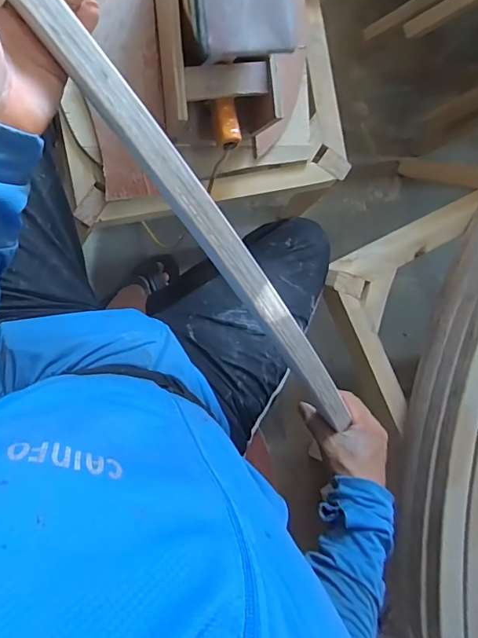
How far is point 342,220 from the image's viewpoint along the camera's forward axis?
3.819ft

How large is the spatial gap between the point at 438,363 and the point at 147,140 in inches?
24.83

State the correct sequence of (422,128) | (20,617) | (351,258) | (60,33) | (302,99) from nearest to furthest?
(20,617)
(60,33)
(302,99)
(351,258)
(422,128)

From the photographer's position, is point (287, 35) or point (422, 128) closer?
point (287, 35)

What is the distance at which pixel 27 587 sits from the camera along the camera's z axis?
0.559 ft

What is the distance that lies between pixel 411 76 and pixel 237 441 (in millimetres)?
1014

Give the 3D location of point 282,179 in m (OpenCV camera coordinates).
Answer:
(0.066, -0.233, 0.698)

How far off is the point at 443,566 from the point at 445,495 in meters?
0.11

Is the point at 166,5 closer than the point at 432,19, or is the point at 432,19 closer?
the point at 166,5

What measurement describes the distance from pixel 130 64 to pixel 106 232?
506mm

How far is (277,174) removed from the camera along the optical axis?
0.70 metres

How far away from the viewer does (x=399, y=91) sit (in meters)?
1.11

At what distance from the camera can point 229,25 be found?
424 millimetres

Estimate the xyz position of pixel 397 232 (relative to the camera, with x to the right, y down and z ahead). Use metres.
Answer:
(0.274, -0.165, 0.811)

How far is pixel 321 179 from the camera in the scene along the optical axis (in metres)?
0.71

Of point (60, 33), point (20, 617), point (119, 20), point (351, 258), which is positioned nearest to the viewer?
point (20, 617)

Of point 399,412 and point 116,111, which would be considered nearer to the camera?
point 116,111

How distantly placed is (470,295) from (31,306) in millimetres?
648

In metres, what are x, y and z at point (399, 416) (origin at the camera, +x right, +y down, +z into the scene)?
(0.258, 0.143, 0.835)

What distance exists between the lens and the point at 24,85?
0.858 feet

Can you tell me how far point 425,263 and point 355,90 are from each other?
0.49 metres

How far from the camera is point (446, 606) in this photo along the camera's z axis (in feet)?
2.62

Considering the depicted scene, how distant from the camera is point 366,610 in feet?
1.70
